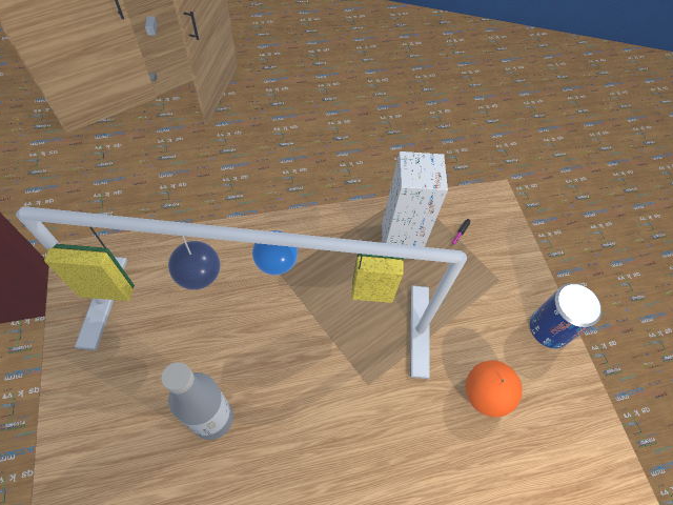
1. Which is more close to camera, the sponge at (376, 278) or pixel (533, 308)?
the sponge at (376, 278)
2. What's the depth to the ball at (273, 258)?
59.8 centimetres
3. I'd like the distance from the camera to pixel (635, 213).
212.5 centimetres
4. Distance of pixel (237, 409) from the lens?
74.3 centimetres
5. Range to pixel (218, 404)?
62.1 centimetres
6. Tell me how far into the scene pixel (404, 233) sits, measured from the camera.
81.4 centimetres
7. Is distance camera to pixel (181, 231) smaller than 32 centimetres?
no
